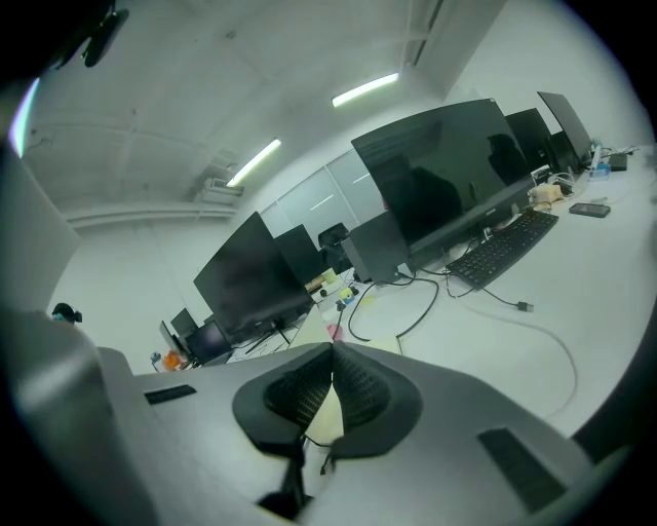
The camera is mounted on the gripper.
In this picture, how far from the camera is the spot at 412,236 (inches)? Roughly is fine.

16 in.

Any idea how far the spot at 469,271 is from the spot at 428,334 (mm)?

209 mm.

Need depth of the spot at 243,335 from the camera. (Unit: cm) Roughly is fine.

82 cm.

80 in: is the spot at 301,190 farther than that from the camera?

Yes.

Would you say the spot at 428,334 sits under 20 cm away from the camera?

No.

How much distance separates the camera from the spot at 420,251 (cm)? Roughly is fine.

42 cm.

